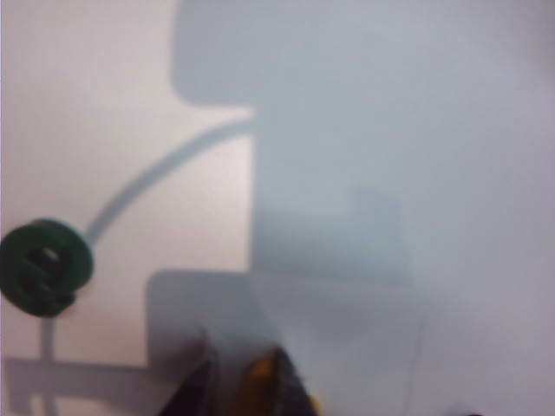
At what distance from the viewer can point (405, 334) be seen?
0.320 ft

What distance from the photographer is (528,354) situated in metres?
0.10

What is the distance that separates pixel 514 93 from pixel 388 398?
0.257 ft

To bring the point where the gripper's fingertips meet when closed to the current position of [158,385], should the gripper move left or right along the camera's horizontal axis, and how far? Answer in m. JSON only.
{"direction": "left", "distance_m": 0.025}

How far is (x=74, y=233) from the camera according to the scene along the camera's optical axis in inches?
3.84

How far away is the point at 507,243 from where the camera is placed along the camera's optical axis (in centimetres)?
9.0

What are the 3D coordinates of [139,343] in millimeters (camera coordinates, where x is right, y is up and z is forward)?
(-38, -36, 104)

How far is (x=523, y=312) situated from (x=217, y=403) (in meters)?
0.08

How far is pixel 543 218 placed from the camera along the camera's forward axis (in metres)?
0.09

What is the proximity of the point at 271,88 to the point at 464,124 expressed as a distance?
42 mm

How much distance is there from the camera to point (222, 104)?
0.289 feet

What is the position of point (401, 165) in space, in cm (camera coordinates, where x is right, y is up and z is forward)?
(2.7, 0.9, 8.8)

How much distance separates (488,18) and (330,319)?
75 millimetres

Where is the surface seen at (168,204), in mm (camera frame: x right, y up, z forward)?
(-27, 0, 95)

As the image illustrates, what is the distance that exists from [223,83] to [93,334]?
73 millimetres

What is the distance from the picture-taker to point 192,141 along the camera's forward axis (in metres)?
0.09

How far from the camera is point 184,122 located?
0.09 metres

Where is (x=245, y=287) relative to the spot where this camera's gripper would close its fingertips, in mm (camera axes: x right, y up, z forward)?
(0, 17, 2)

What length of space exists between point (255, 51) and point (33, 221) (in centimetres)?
6.8

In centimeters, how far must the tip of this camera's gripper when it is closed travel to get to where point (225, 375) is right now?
1.3

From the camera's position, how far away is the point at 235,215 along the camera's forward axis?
0.308 feet
